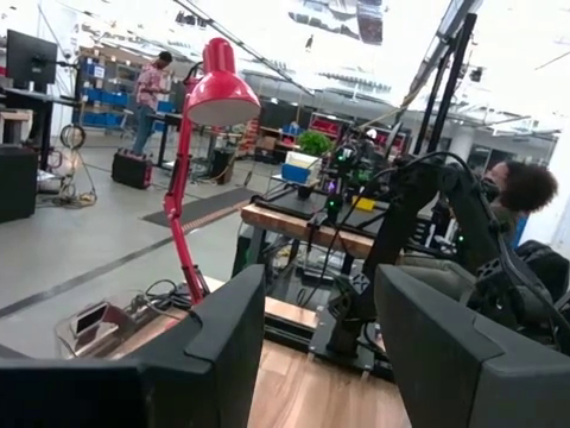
Operator: Is the surface at (109, 188) at a shallower depth than the surface at (333, 388)?
Robot: Nope
Operator: How far does the surface at (361, 309) lie from the point of view of this shot (inches)? Number only.
Robot: 28.4
Operator: Next: the surface at (225, 80) or the surface at (501, 98), which is closer to the camera?
Robot: surface at (225, 80)
Operator: Given the surface at (451, 180) and the surface at (235, 300), return the one closer to the camera.
Robot: surface at (235, 300)
Operator: What's the as-the-crow-flies distance from the surface at (361, 309) to the surface at (501, 98) (inches)? Number only.
Robot: 201.6
Operator: Estimate the real-world distance between the surface at (333, 388) and the surface at (109, 188). Report lengths in inches. Number only.
Robot: 192.6
